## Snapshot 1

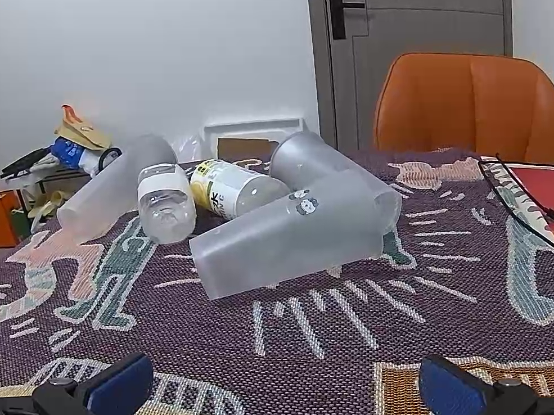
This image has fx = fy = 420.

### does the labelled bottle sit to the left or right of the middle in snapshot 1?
left

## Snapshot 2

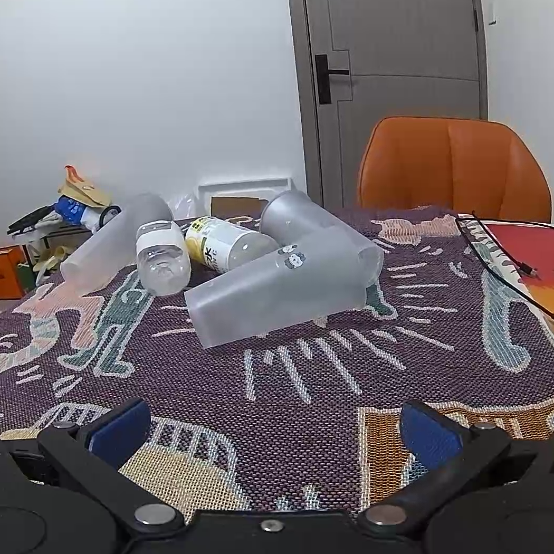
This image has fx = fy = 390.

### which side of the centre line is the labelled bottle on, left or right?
left

